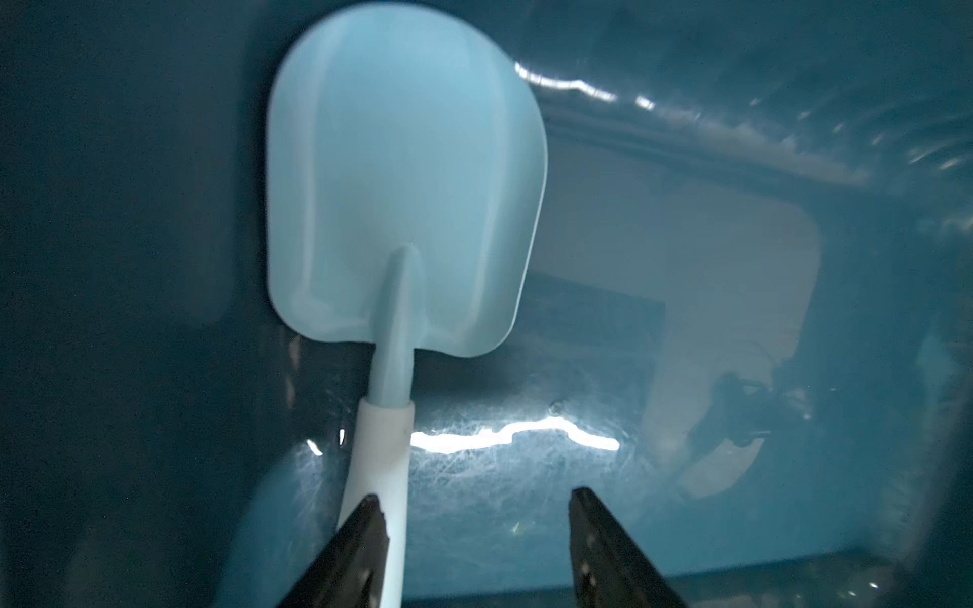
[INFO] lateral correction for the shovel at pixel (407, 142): left
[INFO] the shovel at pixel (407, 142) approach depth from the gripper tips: 1.6 inches
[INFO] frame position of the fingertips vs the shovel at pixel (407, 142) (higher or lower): lower
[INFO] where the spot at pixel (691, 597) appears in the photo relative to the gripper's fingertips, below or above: below
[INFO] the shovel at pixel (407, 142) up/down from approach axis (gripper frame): up: 3.3 inches
